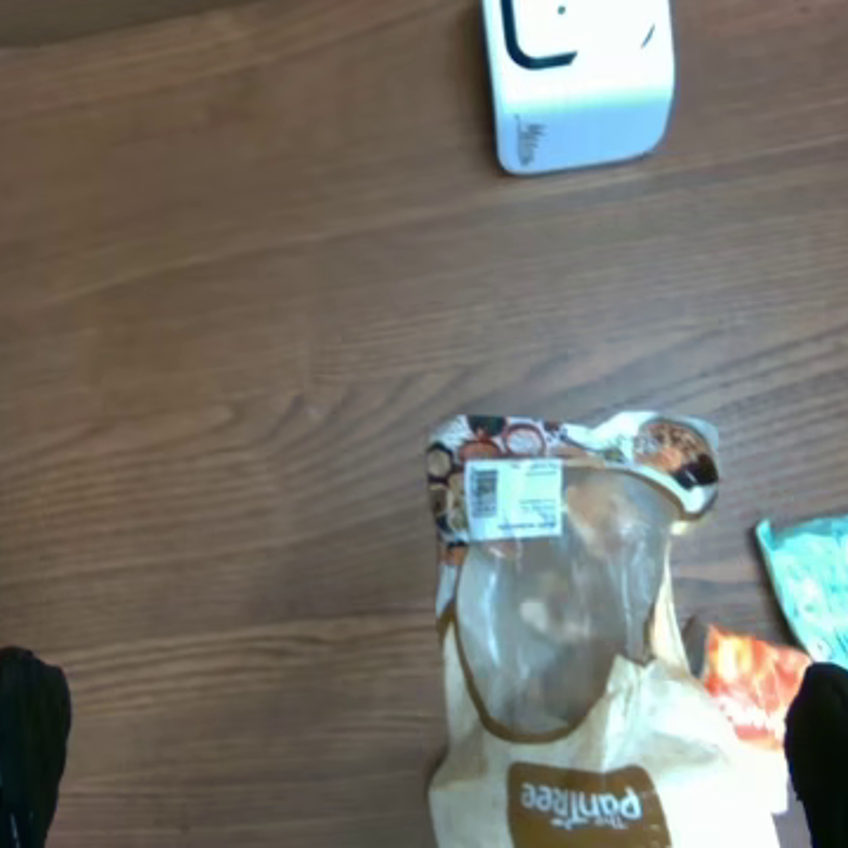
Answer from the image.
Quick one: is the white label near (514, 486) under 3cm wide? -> no
